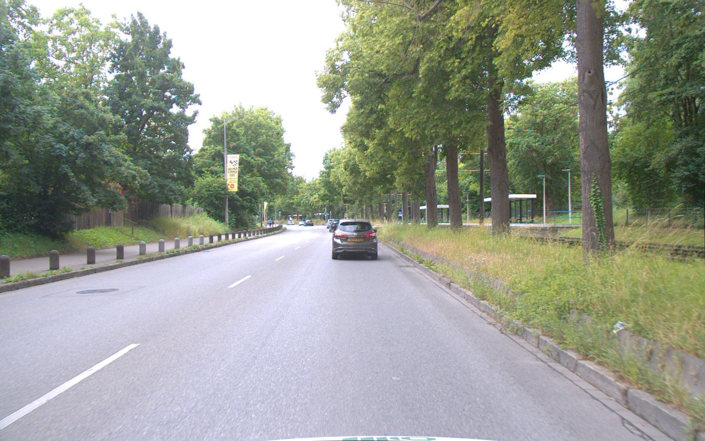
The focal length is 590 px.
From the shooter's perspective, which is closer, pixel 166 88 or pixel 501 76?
pixel 501 76

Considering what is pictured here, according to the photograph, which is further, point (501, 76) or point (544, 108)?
point (544, 108)

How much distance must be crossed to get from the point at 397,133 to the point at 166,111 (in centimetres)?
1823

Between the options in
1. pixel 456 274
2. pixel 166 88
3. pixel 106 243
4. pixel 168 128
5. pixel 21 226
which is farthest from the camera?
pixel 168 128

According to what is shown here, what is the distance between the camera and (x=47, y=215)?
24.7 metres

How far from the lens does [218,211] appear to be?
60323mm

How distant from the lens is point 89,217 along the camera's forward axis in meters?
31.4

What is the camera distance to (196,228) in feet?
151

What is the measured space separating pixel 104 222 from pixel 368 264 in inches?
765

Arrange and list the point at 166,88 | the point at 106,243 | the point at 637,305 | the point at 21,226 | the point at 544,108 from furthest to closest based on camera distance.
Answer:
the point at 544,108
the point at 166,88
the point at 106,243
the point at 21,226
the point at 637,305

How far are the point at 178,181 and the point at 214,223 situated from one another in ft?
37.0

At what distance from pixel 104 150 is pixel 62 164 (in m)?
1.67

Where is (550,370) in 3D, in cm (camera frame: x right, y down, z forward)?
(198, 151, 612)

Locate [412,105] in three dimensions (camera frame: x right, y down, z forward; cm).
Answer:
(177, -344, 1920)

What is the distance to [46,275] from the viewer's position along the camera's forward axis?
50.0 feet

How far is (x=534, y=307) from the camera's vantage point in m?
8.08

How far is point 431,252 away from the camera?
65.9ft

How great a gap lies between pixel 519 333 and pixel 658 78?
97.4 feet

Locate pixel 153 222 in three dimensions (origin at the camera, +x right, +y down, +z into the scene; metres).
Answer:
(-14.27, 0.39, 41.28)

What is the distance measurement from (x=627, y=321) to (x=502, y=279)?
497 centimetres

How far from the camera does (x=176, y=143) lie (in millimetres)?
40675

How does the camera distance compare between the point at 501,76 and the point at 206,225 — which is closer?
the point at 501,76

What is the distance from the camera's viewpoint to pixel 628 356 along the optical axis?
5.32 m
